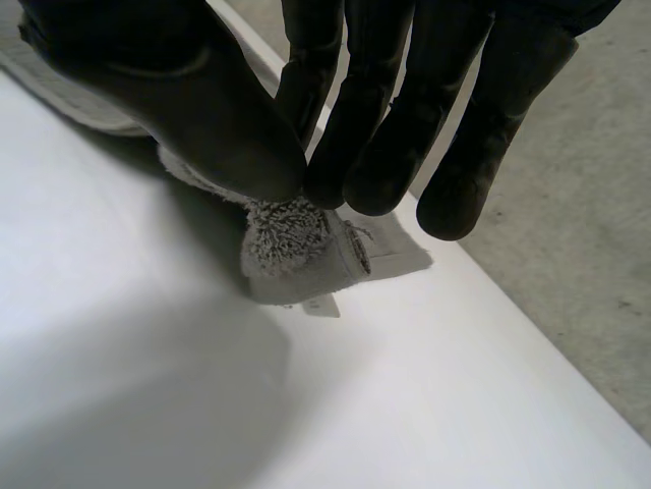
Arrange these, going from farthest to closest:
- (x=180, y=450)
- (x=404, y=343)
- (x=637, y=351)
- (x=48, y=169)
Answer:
(x=637, y=351) → (x=404, y=343) → (x=48, y=169) → (x=180, y=450)

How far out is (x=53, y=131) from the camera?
0.22 metres

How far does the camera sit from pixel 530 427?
0.34 m

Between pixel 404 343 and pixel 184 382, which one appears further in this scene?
pixel 404 343

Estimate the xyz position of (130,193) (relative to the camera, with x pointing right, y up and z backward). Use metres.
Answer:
(-0.106, 0.027, -0.222)

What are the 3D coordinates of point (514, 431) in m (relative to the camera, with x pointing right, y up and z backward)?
(0.154, -0.153, -0.319)

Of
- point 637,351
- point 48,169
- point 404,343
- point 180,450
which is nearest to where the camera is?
point 180,450

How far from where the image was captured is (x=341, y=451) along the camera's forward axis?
192 mm

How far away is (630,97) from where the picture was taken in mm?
519

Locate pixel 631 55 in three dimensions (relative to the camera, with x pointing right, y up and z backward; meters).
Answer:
(0.401, 0.241, -0.516)

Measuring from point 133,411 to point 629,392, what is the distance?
64.5 cm

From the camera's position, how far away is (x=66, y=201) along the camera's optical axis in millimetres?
191

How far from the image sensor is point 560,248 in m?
0.57

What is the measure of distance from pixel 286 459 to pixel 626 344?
1.864 feet

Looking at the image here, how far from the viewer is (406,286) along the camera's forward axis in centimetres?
38.1

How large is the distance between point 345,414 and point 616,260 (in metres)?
0.51

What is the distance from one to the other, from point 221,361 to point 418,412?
0.14 metres

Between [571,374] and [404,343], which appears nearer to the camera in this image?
[404,343]

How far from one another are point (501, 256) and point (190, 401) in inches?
22.23

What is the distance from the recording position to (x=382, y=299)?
330 millimetres

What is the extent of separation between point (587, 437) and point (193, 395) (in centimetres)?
43.2

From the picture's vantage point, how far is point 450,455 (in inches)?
9.47

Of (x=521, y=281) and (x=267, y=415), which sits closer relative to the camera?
(x=267, y=415)
